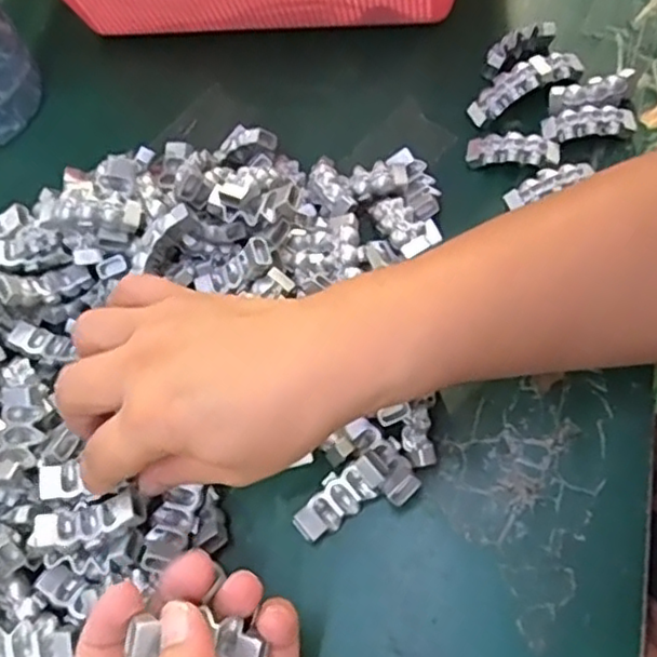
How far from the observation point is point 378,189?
374 millimetres

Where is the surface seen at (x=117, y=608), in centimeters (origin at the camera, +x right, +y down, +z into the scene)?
(-7.3, 9.6, 23.9)

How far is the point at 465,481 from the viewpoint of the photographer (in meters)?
0.315

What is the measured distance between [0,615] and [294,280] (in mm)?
202

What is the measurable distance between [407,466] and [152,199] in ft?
0.621

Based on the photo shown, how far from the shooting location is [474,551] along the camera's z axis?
0.302 meters

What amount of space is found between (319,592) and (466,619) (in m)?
0.063

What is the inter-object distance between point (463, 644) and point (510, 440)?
0.090 meters

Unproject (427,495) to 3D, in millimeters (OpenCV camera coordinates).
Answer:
(45, 76, 316)

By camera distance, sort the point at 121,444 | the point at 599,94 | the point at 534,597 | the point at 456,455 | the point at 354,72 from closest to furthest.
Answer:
the point at 121,444, the point at 534,597, the point at 456,455, the point at 599,94, the point at 354,72

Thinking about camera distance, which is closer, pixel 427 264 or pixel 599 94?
pixel 427 264

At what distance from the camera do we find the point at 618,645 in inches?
10.93

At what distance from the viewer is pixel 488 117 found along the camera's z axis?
39.3cm

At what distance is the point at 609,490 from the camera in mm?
304

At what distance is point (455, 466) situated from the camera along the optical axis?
31.9 centimetres

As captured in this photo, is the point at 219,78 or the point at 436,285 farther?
the point at 219,78

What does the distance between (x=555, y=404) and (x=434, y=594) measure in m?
0.102

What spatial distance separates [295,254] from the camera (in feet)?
1.200

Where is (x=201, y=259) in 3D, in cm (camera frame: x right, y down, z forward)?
(-6.7, -3.6, 36.8)

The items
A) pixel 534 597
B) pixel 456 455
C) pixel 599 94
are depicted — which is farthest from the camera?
pixel 599 94

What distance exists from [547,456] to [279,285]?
0.487 feet

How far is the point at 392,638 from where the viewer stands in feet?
0.956
